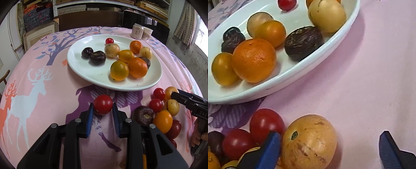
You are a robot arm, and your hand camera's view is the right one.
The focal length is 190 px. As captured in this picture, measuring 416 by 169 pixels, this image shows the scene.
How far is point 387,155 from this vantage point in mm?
95

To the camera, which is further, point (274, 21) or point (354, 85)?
point (274, 21)

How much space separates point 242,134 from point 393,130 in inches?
4.64

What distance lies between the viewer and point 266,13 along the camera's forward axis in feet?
0.81

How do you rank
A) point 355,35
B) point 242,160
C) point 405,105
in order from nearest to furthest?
1. point 242,160
2. point 405,105
3. point 355,35

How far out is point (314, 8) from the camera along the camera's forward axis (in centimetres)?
19.0

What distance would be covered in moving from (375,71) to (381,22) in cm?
8.3

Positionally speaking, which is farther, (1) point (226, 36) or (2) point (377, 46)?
(1) point (226, 36)

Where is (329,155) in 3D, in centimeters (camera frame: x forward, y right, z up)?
(11.2, 1.0, -4.3)

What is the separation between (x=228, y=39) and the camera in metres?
0.26

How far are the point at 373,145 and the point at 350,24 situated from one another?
108 mm

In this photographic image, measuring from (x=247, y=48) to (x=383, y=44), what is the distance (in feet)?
0.45

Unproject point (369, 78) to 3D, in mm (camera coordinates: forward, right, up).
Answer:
(167, 51, 6)

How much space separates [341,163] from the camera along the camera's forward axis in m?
0.12

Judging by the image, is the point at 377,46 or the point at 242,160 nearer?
the point at 242,160

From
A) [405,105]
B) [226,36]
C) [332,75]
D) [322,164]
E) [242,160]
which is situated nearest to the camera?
[242,160]

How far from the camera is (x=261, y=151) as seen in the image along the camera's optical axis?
0.09 m

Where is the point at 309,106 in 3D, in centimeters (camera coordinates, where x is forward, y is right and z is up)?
(17.1, -0.2, -1.9)

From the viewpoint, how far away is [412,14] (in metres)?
0.20

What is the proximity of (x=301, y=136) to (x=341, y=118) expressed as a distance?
48 millimetres

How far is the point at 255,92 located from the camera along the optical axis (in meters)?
0.15

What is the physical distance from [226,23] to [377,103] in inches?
11.83

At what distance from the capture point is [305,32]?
0.19 metres
